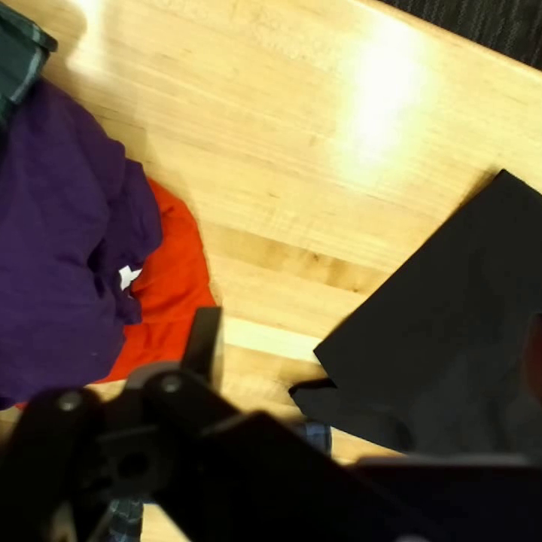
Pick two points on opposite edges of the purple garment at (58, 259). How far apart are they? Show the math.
Real size ≈ 19.9 cm
Edges: (20, 401), (96, 121)
Size in pixels = √((96 − 20)² + (401 − 121)²) = 290 px
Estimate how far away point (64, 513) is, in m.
0.080
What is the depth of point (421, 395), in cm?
49.0
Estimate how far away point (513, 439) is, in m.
0.502
